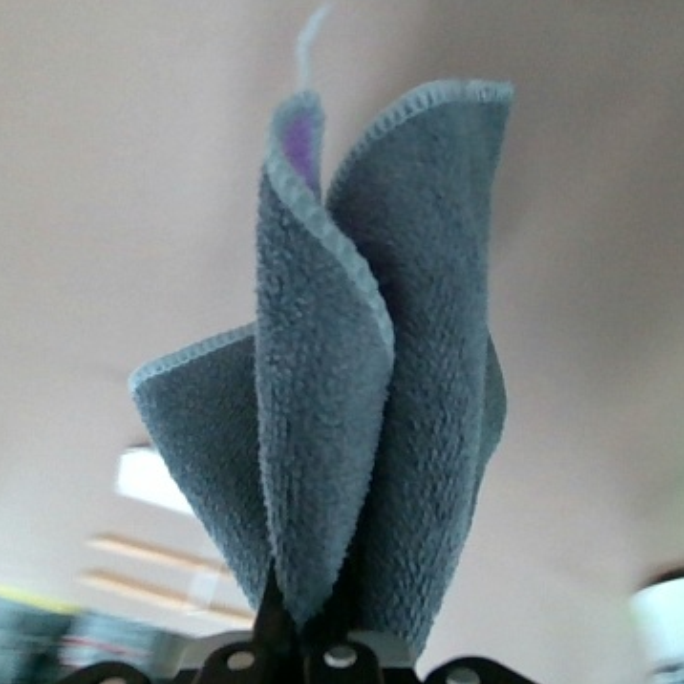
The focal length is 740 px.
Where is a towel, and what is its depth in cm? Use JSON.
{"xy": [377, 379], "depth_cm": 14.2}
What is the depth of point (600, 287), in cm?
50.9
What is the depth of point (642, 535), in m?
0.72
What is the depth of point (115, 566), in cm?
101.4
